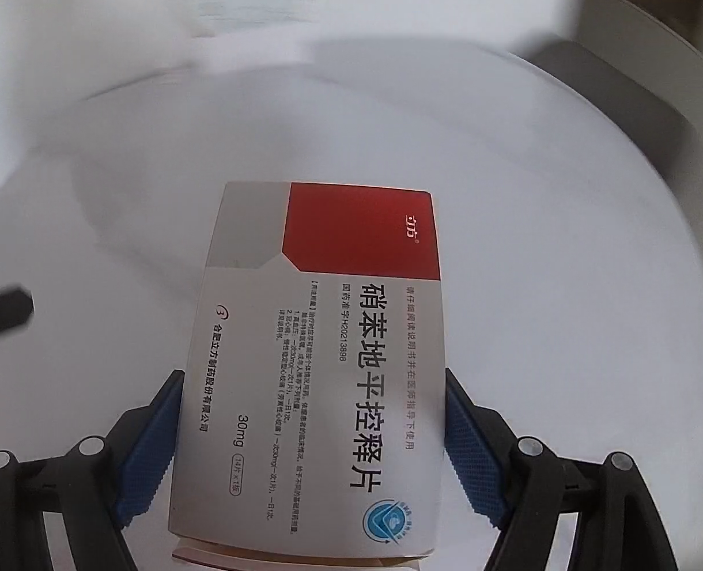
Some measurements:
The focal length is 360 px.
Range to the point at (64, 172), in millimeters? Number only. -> 429
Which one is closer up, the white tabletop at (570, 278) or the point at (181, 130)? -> white tabletop at (570, 278)
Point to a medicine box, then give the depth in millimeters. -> (322, 364), 101 millimeters
